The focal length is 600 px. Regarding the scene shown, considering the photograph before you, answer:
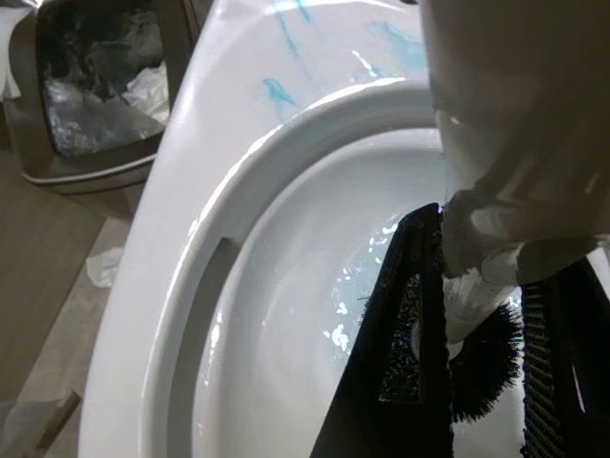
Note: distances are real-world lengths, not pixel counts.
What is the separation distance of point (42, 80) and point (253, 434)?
391 mm

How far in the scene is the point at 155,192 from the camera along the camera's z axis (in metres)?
0.418

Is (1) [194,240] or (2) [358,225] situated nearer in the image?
(1) [194,240]

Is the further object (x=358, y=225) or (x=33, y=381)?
(x=33, y=381)

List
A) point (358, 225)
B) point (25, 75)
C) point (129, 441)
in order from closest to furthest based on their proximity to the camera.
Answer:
point (129, 441) < point (358, 225) < point (25, 75)

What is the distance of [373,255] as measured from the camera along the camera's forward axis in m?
0.527

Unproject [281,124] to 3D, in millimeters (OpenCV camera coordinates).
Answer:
(-13, -68, 409)

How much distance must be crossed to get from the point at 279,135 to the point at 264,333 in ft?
0.540

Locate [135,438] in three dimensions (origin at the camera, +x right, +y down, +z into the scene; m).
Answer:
(-0.099, 0.126, 0.380)

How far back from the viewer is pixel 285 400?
1.620 ft

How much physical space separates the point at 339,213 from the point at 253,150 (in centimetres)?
11.2

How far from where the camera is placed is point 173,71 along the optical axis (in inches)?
23.36

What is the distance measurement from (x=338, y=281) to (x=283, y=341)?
6.8cm

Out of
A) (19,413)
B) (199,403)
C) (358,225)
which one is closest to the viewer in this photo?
(199,403)

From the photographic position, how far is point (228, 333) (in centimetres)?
45.5

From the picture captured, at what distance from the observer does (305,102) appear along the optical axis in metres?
0.408

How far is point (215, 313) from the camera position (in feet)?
1.457

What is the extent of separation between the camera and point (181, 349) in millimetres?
417

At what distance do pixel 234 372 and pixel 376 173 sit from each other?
186mm

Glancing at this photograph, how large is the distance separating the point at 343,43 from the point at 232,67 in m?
0.076

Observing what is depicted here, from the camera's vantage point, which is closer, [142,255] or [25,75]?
[142,255]

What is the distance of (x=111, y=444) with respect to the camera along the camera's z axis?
1.252 ft

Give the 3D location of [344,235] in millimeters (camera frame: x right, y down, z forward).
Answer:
(35, 6, 509)
